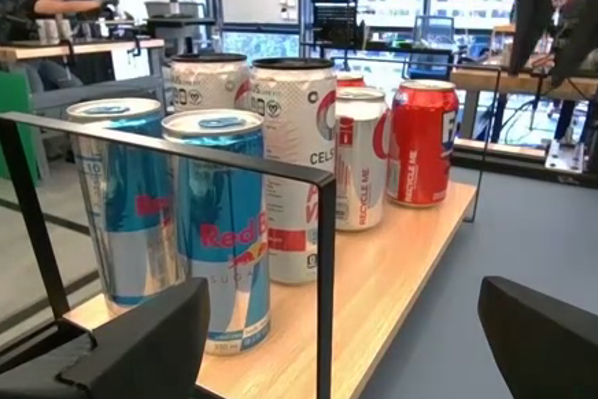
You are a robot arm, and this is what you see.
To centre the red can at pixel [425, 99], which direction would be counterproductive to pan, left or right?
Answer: Left.
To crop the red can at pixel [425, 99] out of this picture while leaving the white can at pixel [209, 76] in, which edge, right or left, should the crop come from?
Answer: Right.
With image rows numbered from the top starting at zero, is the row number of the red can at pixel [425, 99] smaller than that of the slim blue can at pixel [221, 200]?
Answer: Yes.
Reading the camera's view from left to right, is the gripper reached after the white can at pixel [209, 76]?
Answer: Yes.
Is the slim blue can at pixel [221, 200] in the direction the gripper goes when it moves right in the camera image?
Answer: No.
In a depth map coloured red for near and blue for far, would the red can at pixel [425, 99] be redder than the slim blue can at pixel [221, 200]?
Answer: No.
